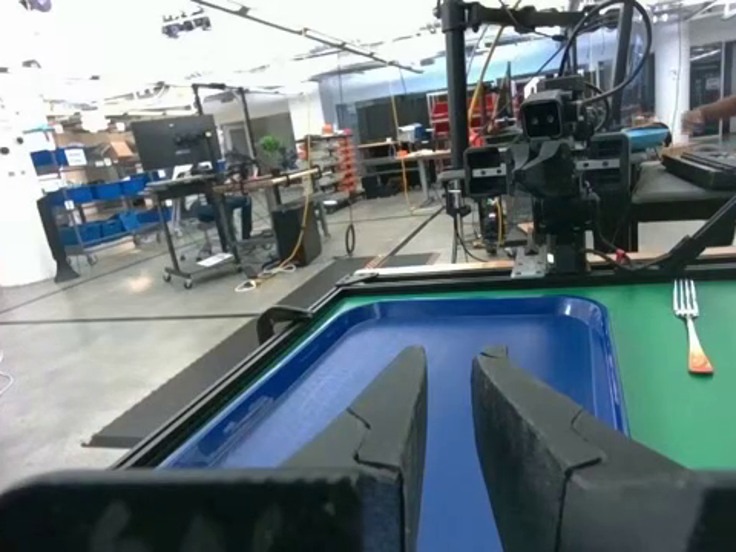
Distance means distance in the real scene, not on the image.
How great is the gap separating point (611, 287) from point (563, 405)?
68.0cm

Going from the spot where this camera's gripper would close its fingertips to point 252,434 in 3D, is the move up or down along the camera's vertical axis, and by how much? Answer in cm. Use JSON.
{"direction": "down", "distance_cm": 12.8}

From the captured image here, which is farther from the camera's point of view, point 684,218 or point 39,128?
point 39,128

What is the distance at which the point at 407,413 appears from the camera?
7.2 centimetres

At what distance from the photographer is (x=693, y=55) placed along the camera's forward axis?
14.712ft

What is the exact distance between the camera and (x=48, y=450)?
228.7 cm

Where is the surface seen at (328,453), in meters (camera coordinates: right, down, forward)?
(-0.005, 0.022, 0.062)

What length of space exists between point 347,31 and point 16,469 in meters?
4.919

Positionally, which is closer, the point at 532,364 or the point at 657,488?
the point at 657,488

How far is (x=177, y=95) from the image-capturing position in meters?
5.416

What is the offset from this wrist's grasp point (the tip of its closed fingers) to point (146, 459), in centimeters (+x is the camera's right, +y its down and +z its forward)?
(-21.3, 14.2, 34.1)

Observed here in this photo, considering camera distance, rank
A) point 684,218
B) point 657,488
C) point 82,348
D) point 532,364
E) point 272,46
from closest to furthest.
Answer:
point 657,488 < point 532,364 < point 684,218 < point 82,348 < point 272,46

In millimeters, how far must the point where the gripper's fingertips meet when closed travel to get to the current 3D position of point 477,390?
15

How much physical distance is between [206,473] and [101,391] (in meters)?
3.145

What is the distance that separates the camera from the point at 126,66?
16.867ft

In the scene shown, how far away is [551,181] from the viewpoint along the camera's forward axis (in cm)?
53.8

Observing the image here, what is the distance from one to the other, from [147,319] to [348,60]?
3.576m

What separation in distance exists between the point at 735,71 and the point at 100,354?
5.754 metres

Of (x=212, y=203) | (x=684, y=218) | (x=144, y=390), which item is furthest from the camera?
(x=212, y=203)

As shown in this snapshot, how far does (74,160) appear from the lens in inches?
208.91

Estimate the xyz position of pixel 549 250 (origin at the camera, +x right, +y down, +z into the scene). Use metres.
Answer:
(0.276, -0.038, 0.735)

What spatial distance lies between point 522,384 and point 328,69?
6.001 meters

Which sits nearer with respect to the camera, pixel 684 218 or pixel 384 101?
pixel 684 218

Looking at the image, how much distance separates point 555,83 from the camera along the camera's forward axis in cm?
58.2

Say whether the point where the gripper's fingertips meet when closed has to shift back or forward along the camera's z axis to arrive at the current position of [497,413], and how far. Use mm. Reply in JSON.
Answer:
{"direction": "back", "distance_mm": 28}

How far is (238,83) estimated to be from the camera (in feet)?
17.962

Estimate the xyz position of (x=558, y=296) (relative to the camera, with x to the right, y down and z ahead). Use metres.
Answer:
(0.248, 0.027, 0.626)
